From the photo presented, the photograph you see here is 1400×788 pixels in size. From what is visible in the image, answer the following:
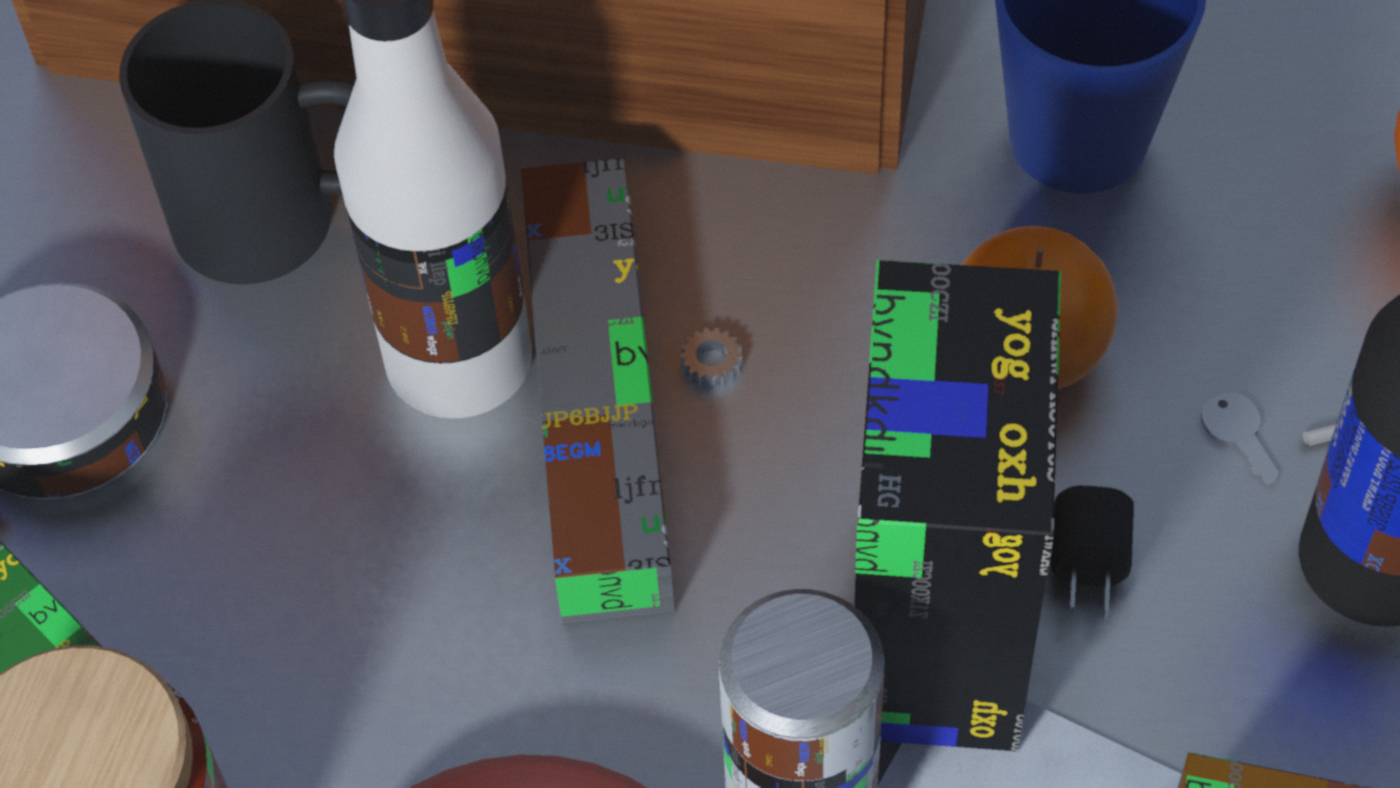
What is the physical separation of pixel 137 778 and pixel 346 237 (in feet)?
1.108

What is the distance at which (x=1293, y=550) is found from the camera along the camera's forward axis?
1009 millimetres

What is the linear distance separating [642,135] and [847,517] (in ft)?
0.662

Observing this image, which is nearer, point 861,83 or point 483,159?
point 483,159

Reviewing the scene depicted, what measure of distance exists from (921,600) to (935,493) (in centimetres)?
5.1

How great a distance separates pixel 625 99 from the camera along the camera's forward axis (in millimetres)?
1100

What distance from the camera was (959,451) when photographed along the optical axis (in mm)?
846

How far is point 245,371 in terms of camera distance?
1069 millimetres

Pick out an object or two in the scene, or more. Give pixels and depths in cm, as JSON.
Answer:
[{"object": "cup", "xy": [1089, 105], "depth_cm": 104.0}, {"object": "box", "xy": [595, 394], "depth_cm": 101.2}]

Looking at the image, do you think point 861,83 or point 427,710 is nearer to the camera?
point 427,710

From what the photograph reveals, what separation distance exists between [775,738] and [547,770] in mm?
132

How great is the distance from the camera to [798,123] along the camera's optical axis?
109.3 centimetres

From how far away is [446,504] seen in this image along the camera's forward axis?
1.032 meters

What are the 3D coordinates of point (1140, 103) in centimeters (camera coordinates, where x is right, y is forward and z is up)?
(17.5, 104.5, 11.5)

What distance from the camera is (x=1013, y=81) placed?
1060mm

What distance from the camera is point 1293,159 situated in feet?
3.640

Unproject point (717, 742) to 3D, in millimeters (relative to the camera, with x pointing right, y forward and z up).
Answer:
(6, 974, -129)

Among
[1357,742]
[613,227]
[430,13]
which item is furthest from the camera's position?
[613,227]
